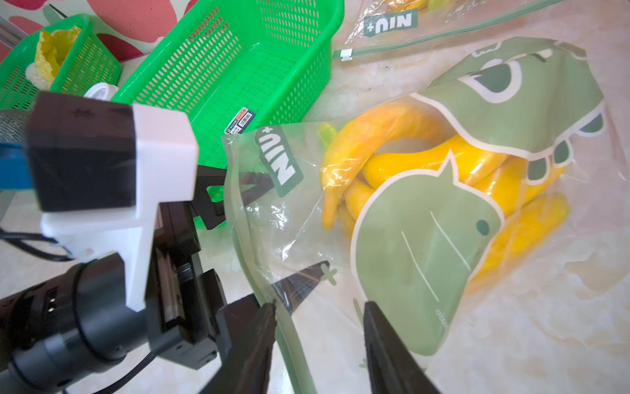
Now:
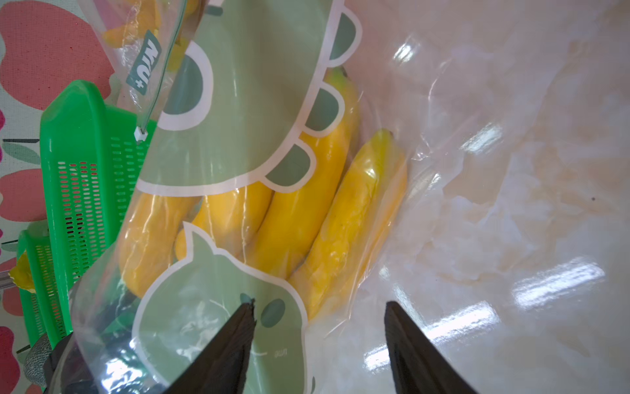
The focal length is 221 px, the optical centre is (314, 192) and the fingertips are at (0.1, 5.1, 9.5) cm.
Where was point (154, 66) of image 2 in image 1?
[398, 29]
